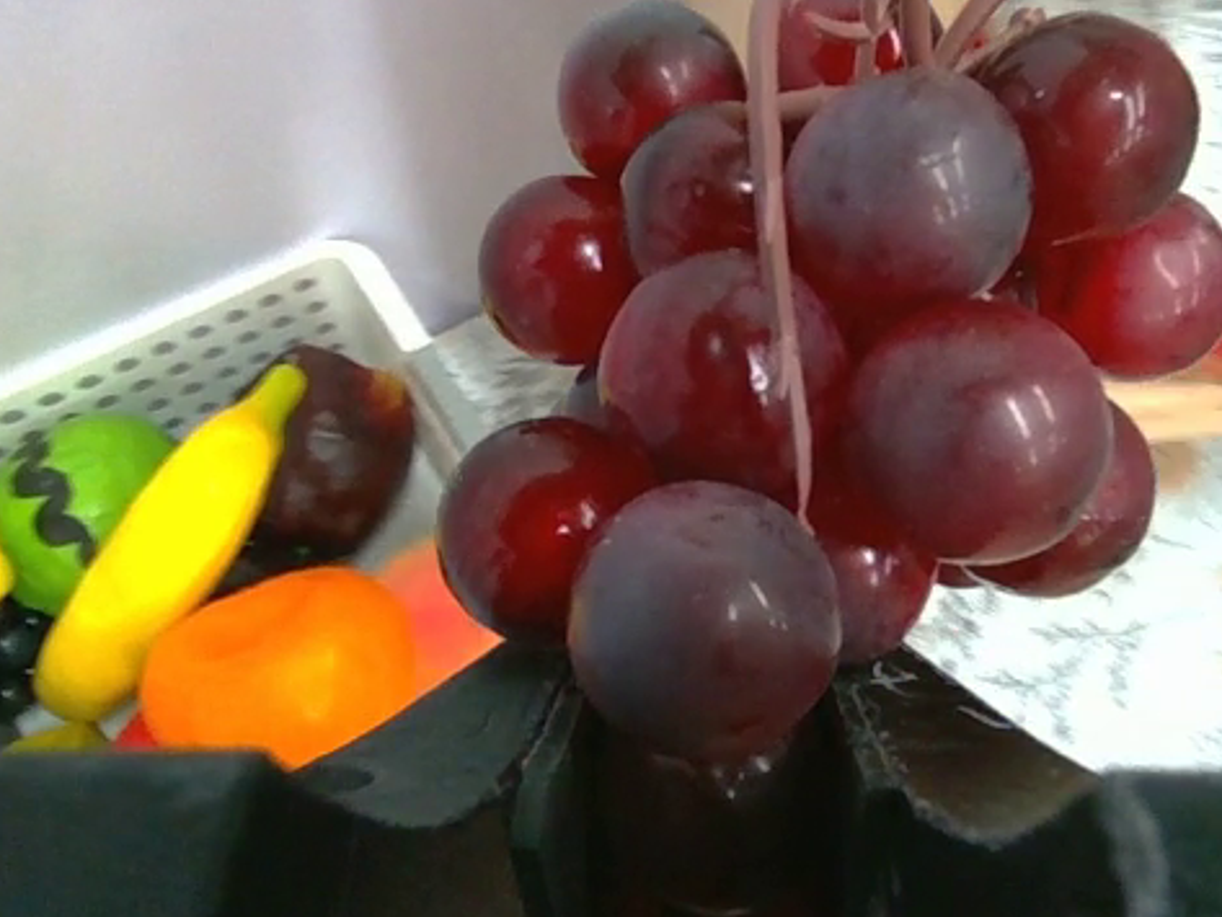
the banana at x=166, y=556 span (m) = 0.143
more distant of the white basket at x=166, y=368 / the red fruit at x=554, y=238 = white basket
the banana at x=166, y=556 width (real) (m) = 0.036
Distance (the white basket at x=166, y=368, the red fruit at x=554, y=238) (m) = 0.394
